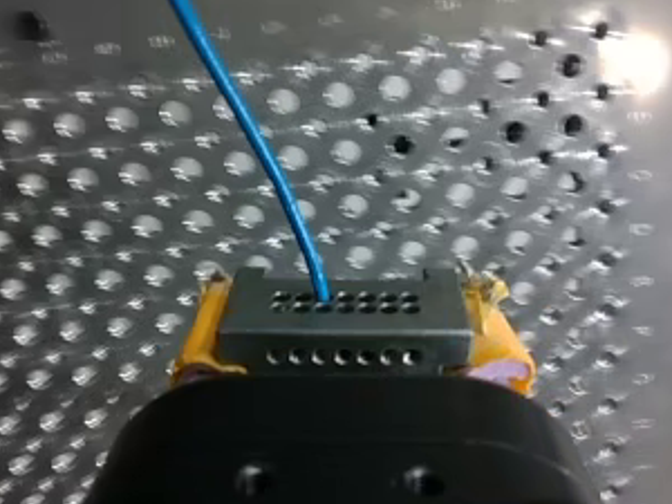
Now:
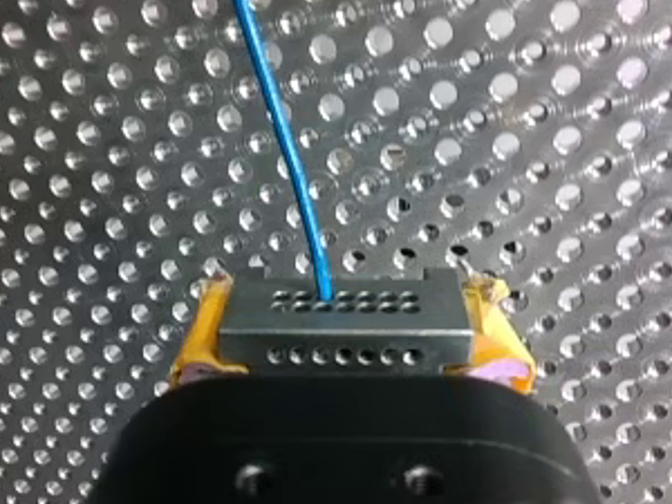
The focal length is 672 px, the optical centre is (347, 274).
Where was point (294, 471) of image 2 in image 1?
on the gripper
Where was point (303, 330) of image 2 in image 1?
moved
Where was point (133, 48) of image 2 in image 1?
out of view
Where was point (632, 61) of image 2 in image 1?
[20, 465]
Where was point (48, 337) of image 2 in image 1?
out of view
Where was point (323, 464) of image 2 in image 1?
on the gripper
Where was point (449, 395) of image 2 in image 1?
on the gripper
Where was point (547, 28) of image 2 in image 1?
out of view
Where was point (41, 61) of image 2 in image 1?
out of view
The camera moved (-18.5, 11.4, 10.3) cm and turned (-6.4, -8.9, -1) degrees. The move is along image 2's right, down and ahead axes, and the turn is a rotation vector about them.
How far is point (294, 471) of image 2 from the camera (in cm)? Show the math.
In image 1: it moves with the camera, so can't triangulate
Depth by eye ≈ 7.3 cm
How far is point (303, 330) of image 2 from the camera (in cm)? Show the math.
In image 1: it moved, so can't triangulate
Depth by eye ≈ 11.0 cm
